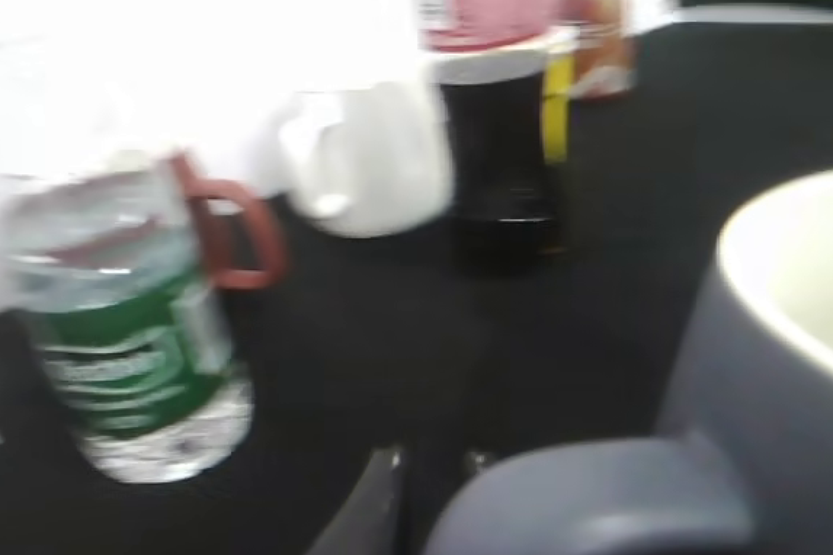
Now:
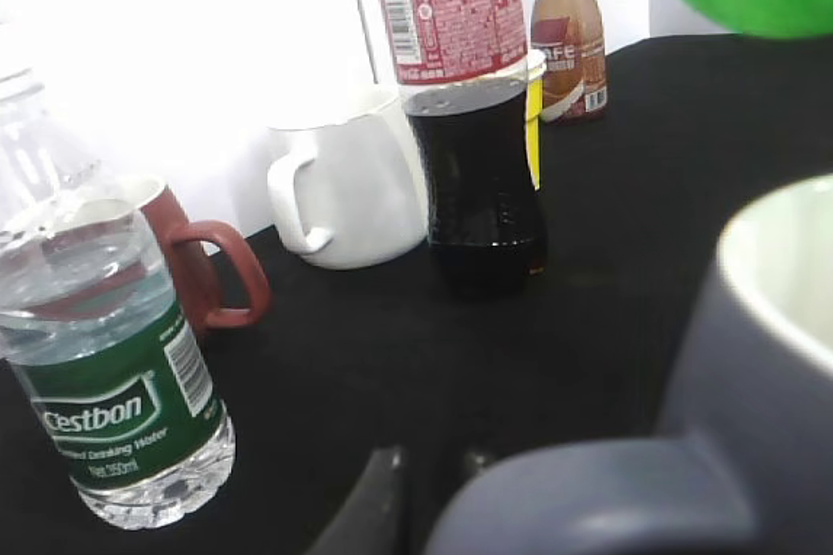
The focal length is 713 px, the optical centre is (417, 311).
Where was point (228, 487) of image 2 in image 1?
[243, 447]
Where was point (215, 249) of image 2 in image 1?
[236, 208]
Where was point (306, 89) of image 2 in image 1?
[328, 53]
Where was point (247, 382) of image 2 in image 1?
[258, 345]
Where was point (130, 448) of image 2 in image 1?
[140, 402]
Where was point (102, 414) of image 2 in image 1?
[113, 366]
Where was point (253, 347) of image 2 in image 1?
[265, 311]
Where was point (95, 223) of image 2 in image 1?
[116, 173]
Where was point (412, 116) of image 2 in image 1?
[434, 85]
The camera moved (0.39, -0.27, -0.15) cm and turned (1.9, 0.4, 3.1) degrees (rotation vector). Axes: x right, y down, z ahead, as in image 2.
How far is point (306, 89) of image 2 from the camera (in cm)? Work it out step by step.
Same point in image 1: (328, 53)
Lens distortion: small
With the camera's turn undone = (328, 53) rotated by (-1.9, -0.4, -3.1) degrees = (311, 84)
Disparity in x = 311 - 306 = 5 px, too small to triangulate
Depth by eye ≈ 51.4 cm
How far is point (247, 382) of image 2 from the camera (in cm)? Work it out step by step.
Same point in image 1: (258, 345)
Lens distortion: small
With the camera's turn undone = (258, 345) rotated by (-1.9, -0.4, -3.1) degrees = (255, 378)
Disparity in x = 255 - 247 = 8 px, too small to triangulate
Depth by eye ≈ 32.9 cm
